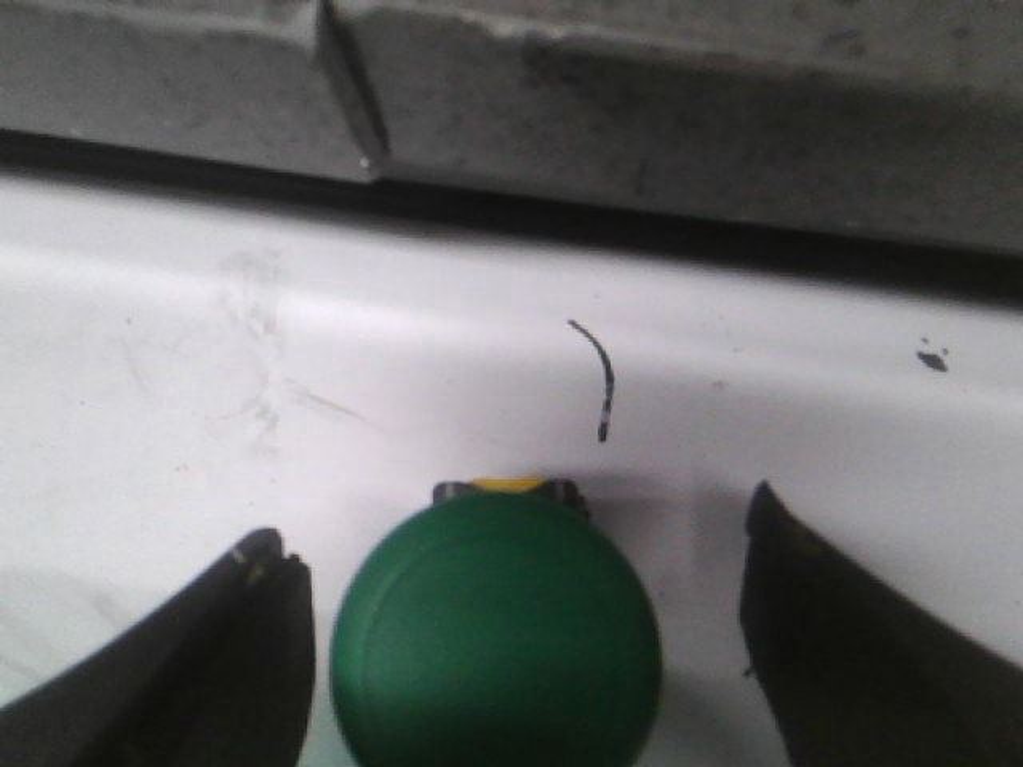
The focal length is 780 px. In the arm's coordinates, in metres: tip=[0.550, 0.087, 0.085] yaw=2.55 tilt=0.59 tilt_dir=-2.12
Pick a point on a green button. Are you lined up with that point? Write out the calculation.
Green button: pixel (496, 643)
Going straight down, the gripper lands at: (526, 580)
Error right in the image: about -0.002 m
Error up in the image: about -0.005 m
Image right, in the arm's axes = (cos(yaw), sin(yaw)) = (cos(2.55), sin(2.55)) = (-0.830, 0.558)
Image up, in the arm's axes = (-sin(yaw), cos(yaw)) = (-0.558, -0.830)
Move = error right * image right + error up * image up = -0.002 * (-0.830, 0.558) + (-0.005) * (-0.558, -0.830) = (0.004, 0.003) m
Goal = tip + move = (0.550, 0.087) + (0.004, 0.003) = (0.554, 0.090) m
Length of the move = sqrt(0.004^2 + 0.003^2) = 0.005 m
Lined up (within 0.02 m)? 0.005 < 0.02, so yes
